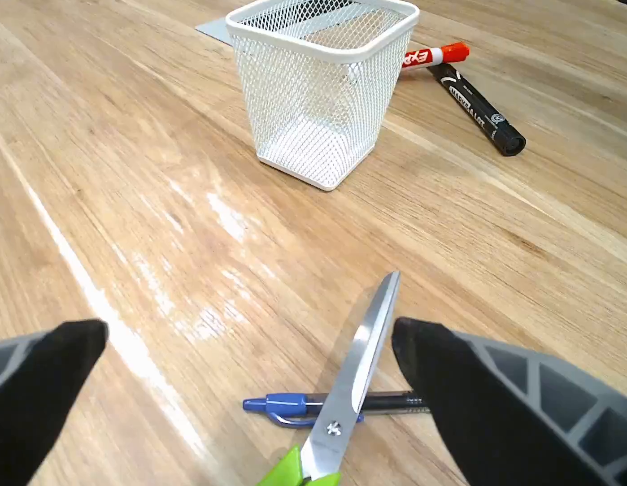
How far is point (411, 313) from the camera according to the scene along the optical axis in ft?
0.815

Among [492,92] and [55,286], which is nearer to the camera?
[55,286]

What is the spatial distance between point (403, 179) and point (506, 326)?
0.127m

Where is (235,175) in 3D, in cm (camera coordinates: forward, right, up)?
(31.9, -5.6, 5.0)

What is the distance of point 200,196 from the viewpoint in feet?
0.994

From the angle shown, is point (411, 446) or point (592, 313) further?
point (592, 313)

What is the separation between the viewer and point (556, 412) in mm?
72

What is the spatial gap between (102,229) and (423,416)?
0.731 ft

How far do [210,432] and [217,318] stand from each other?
2.43 inches

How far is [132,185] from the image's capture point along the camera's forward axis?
0.307m

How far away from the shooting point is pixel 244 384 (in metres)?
0.215

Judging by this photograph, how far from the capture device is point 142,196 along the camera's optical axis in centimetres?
30.0

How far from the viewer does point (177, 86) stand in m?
0.408

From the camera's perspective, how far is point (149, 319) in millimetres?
234

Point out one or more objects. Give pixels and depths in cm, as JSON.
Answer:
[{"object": "scissors", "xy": [327, 440], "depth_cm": 18.6}, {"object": "slim blue pen", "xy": [277, 404], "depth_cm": 20.0}]

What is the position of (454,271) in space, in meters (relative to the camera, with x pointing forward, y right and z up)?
(0.270, 0.085, -0.017)

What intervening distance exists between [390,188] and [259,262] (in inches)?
4.48

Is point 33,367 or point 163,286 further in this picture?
point 163,286
